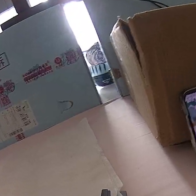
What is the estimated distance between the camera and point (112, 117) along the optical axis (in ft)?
1.302

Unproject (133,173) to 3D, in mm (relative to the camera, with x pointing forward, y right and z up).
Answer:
(202, 37, -78)

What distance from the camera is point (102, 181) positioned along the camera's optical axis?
20.6 centimetres

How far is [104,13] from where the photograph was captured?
0.468m

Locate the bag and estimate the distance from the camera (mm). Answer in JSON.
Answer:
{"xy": [57, 165], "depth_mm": 288}

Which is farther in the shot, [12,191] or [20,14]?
[20,14]

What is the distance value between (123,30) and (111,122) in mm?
223

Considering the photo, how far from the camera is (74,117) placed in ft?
1.623

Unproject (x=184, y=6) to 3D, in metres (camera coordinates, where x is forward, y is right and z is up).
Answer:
(0.149, 0.067, 0.080)

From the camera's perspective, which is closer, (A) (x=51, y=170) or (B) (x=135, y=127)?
(A) (x=51, y=170)

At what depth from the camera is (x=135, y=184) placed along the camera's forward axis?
0.603ft

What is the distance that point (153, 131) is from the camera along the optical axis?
0.774 feet

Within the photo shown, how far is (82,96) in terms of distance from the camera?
1.655 ft

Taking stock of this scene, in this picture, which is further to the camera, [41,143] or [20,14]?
[20,14]

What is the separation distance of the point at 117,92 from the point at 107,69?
132mm

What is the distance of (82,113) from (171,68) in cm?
35.3

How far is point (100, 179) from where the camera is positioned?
0.213m

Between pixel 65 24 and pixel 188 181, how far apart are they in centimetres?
42.9
